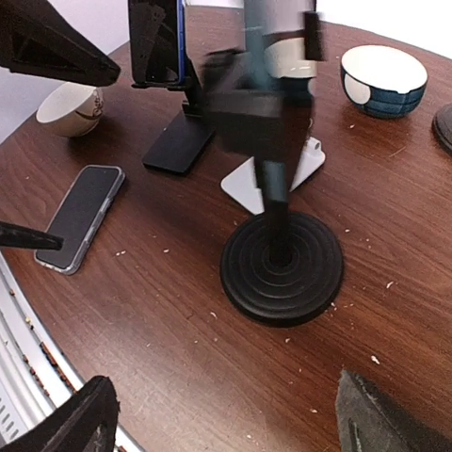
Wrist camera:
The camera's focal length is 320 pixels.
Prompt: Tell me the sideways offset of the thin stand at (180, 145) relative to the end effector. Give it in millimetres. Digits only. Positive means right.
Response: -55

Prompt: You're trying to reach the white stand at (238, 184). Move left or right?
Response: right

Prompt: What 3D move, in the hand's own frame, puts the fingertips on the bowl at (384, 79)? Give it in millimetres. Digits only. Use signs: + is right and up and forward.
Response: 186, 115, 289

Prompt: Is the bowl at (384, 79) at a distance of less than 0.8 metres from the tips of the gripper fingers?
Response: yes

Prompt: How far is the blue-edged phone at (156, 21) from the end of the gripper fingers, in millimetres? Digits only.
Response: 333

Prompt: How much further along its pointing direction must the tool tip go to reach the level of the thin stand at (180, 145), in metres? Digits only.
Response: 0.338

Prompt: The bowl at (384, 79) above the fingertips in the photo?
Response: yes

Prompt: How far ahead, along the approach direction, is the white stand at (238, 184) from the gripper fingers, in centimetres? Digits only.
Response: 27.0

